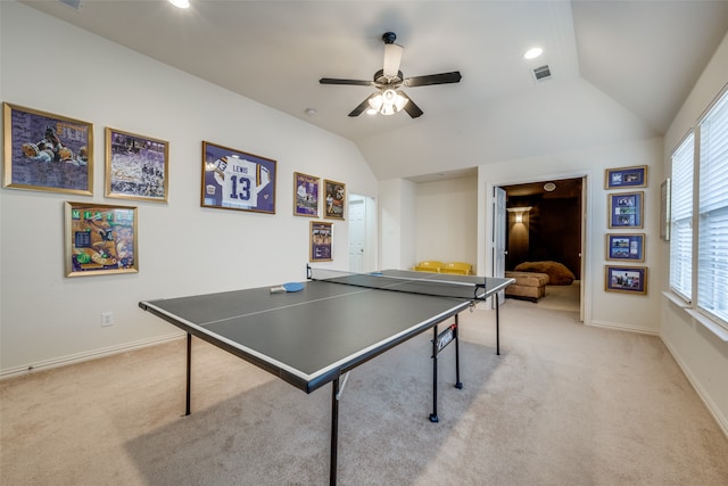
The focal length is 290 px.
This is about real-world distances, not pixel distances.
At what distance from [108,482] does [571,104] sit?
5429 millimetres

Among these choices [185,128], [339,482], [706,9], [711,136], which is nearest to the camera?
[339,482]

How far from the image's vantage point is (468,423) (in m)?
1.87

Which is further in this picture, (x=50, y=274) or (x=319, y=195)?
(x=319, y=195)

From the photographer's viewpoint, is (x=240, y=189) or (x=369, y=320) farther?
(x=240, y=189)

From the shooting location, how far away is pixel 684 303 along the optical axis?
2662 millimetres

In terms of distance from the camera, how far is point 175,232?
10.9ft

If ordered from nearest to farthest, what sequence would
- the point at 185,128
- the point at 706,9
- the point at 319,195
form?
the point at 706,9
the point at 185,128
the point at 319,195

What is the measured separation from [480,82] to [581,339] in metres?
3.37

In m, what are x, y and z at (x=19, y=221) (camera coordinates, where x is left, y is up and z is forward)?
(2.93, 0.18, 2.44)

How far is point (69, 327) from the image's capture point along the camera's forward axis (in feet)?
8.81

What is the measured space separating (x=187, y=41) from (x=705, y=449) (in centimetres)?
508

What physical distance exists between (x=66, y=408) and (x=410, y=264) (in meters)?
5.57

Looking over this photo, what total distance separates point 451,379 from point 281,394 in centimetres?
141

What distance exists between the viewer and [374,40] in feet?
9.07

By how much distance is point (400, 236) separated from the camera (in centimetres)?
626

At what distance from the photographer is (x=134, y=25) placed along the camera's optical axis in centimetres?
265

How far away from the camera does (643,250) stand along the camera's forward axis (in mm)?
3771

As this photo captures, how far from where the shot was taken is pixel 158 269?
319 centimetres

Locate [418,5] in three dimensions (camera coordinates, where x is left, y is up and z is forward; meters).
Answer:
(-0.44, 1.94, 2.34)

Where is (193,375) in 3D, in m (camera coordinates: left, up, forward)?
(1.50, -1.16, 2.52)

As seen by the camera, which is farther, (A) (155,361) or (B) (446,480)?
(A) (155,361)

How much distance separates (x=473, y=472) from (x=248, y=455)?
47.9 inches
